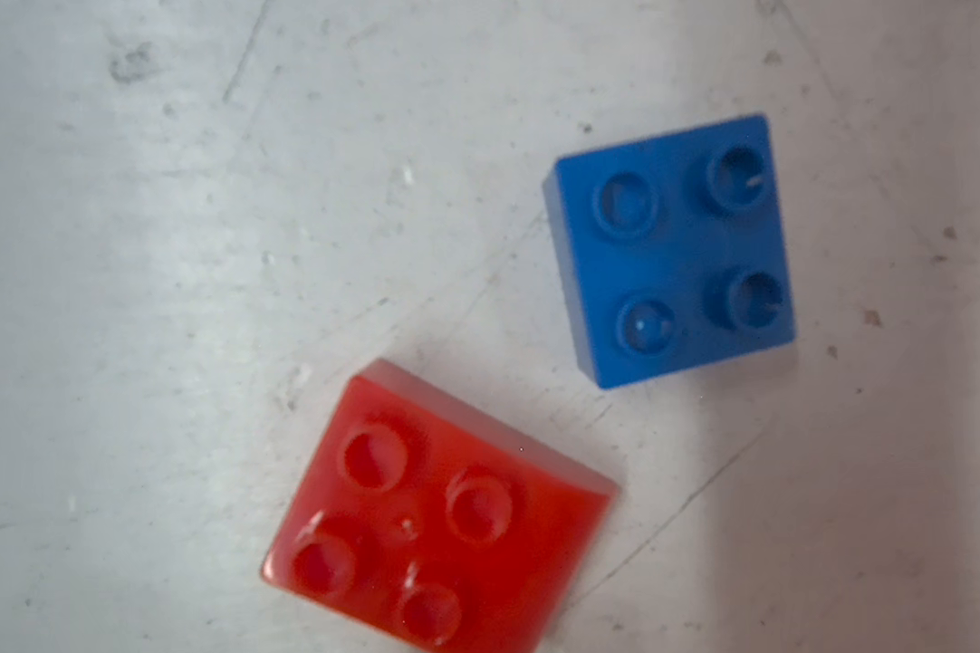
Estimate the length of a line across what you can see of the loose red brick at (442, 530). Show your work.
True size ≈ 4.5 cm
Endpoints: (310, 464), (566, 592)
Apparent size = √((566 − 310)² + (592 − 464)²) = 286 px
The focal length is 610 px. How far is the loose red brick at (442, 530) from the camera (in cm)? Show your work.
Distance = focal length × true size ÷ apparent size = 610 × 4.5 ÷ 286 = 9.6 cm
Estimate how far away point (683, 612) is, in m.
0.123
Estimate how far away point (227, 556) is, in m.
0.108
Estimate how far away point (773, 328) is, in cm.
9.4
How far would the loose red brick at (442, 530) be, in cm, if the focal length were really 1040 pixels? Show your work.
Distance = focal length × true size ÷ apparent size = 1040 × 4.5 ÷ 286 = 16.4 cm
